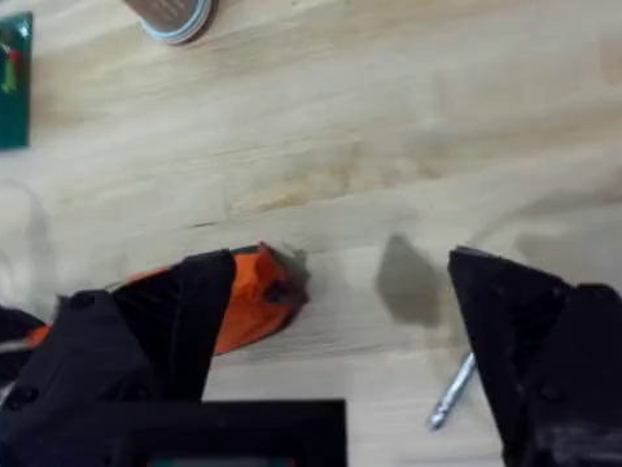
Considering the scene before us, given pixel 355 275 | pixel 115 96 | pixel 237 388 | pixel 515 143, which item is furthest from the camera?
pixel 115 96

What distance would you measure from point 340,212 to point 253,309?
0.113 m

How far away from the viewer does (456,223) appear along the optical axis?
14.78 inches

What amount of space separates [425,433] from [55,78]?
21.03 inches

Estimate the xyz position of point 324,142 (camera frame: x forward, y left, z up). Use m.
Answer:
(0.423, -0.012, 0.082)

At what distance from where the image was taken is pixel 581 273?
0.340 m

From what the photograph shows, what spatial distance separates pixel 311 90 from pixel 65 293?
339 mm

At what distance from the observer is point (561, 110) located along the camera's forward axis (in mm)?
353

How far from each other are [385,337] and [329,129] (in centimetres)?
18.8

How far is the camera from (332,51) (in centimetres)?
42.7

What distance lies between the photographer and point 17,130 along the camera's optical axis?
560 millimetres

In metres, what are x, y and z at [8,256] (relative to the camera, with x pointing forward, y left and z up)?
(0.555, 0.340, -0.025)

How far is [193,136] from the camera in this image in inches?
18.66

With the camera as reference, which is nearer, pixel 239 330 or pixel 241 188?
pixel 239 330

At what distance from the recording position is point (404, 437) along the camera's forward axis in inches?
14.95

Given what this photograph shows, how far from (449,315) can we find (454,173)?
115mm

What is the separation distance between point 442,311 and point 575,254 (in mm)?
108

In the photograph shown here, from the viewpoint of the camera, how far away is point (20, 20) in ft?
1.868

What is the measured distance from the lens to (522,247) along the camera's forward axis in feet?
1.167

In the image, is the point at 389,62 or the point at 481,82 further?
the point at 389,62

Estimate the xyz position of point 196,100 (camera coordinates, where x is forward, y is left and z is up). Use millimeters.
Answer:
(476, 113, 132)

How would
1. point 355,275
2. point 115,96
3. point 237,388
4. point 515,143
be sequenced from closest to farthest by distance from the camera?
point 515,143
point 355,275
point 237,388
point 115,96

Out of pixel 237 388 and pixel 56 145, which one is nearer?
pixel 237 388
